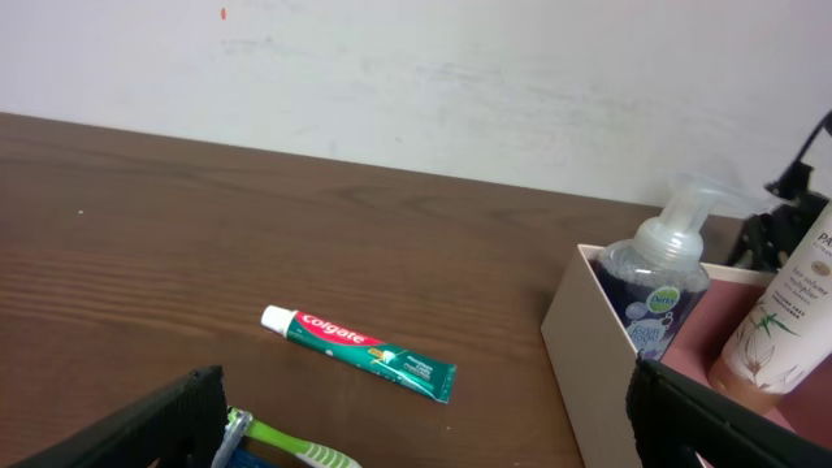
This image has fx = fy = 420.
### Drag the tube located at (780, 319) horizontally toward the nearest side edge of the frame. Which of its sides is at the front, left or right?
right

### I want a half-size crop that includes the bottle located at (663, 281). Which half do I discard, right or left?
left

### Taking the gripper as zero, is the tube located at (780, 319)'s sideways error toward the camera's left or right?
right

